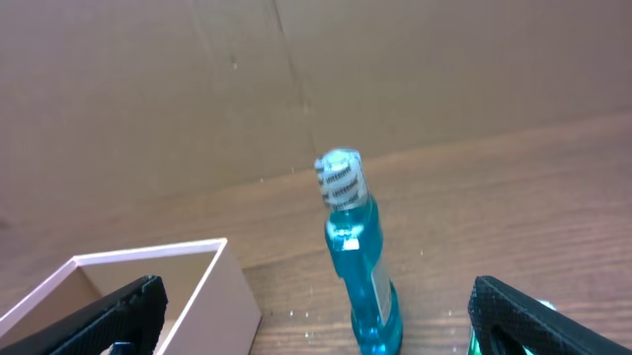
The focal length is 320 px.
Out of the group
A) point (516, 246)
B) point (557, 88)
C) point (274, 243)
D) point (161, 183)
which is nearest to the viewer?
point (516, 246)

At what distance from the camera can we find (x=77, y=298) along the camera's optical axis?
332 millimetres

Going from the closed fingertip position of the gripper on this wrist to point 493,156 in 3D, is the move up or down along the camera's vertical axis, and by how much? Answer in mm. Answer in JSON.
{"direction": "up", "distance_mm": 67}

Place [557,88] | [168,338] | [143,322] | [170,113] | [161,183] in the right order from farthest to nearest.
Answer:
[161,183] > [170,113] > [557,88] > [168,338] > [143,322]

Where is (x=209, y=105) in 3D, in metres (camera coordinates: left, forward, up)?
(0.194, 0.602, 0.134)

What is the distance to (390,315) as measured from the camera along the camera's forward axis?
0.24 meters

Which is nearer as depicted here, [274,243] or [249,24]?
[274,243]

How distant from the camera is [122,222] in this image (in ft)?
2.14

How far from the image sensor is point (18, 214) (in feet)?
2.58

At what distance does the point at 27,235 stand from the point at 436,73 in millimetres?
938

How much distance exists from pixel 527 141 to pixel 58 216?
101.6 cm

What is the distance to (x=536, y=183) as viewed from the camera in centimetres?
41.6

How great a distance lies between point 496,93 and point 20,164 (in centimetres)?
98.9

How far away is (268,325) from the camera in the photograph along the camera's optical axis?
1.063 feet

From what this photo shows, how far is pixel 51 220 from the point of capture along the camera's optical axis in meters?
0.77

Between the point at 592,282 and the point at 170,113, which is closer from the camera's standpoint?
the point at 592,282

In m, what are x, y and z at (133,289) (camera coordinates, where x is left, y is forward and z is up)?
(0.046, 0.081, -0.029)

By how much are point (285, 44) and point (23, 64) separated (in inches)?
19.84

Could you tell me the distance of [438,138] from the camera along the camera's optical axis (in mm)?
591

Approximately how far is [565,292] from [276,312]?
0.27 meters

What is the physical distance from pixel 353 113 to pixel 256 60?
0.20m

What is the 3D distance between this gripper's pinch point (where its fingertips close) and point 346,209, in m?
0.11

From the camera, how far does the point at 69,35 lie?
56.5 centimetres

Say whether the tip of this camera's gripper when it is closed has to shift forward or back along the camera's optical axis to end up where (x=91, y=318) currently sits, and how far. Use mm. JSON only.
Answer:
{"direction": "back", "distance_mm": 28}

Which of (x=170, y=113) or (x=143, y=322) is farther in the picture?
(x=170, y=113)

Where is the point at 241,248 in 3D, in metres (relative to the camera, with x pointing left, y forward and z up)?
(0.103, 0.458, -0.104)

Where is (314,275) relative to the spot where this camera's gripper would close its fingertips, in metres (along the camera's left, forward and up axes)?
(-0.002, 0.278, -0.081)
